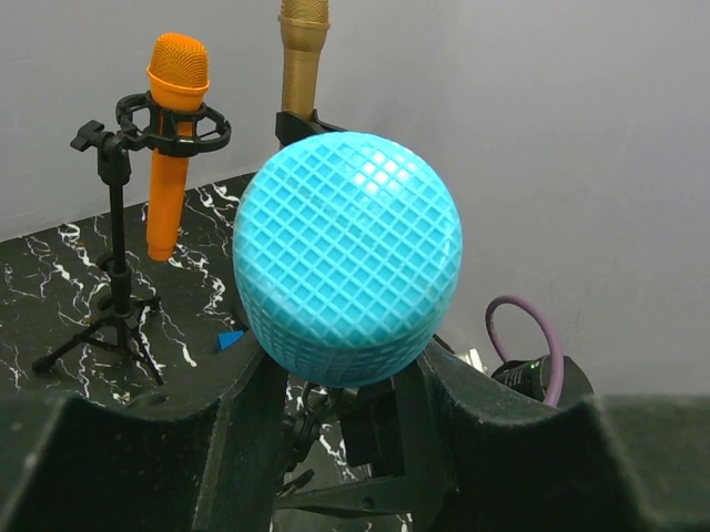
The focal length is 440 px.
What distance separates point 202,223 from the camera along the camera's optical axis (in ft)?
2.359

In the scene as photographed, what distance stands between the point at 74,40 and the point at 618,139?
61.1 centimetres

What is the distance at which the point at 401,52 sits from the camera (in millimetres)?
617

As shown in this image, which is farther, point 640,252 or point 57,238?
point 57,238

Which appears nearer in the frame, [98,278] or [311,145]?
[311,145]

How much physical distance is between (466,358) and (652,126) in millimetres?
417

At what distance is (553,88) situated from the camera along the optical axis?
49.4 cm

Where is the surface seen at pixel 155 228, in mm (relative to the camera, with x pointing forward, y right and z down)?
(450, -199, -43)

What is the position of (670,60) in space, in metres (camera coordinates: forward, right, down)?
(0.410, 0.309, -0.200)

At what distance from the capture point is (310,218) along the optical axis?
0.068 metres

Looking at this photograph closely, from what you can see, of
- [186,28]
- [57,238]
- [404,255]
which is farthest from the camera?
[57,238]

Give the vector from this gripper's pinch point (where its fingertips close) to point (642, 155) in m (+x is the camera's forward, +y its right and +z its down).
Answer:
(0.304, 0.314, -0.138)

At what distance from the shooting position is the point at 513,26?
50.4 cm

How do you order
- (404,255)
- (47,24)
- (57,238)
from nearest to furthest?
1. (404,255)
2. (47,24)
3. (57,238)

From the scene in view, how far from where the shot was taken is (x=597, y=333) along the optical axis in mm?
568

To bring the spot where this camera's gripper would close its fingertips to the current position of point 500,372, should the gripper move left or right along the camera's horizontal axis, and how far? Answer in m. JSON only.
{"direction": "right", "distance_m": 0.120}

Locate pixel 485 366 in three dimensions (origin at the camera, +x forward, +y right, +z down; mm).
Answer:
(709, 227, 158)

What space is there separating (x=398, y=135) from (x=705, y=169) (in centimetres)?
38.3

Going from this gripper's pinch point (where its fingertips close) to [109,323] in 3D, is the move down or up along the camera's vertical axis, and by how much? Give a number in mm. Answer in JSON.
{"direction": "down", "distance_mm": 39}

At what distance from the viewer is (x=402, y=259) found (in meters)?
0.068

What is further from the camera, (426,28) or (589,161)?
(426,28)

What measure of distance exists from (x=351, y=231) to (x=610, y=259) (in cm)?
55.1

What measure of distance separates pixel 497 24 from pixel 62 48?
1.646 ft

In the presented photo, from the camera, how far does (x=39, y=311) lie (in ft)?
1.748

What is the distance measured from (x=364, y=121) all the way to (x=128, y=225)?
1.335 ft

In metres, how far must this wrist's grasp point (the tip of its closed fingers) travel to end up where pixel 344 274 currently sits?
0.084

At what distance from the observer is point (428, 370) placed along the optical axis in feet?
0.299
